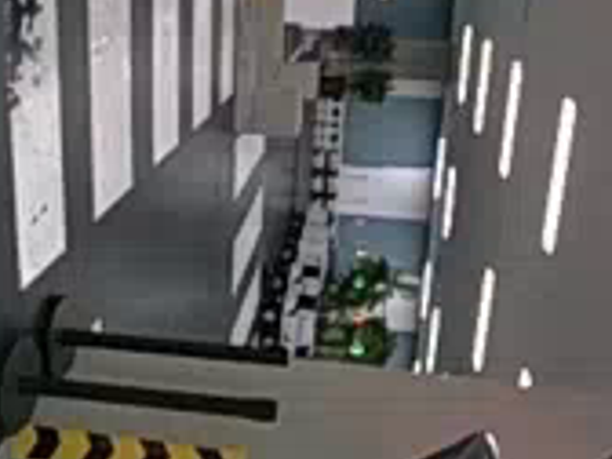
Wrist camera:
### What distance is there between the point at (34, 285) and the point at (30, 165)? Measure in feet. Return JSON.
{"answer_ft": 1.4}

### What distance is there between the point at (548, 417) and the point at (471, 387)? Measure in feet. Return JSON.
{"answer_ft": 1.0}

### What distance is there between the point at (154, 89) and the point at (96, 256)? Measure in feet. Return JSON.
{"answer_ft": 3.6}

### For the point at (96, 256) and the point at (30, 165), which is farther from the camera? Return JSON.
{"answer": "point at (96, 256)"}

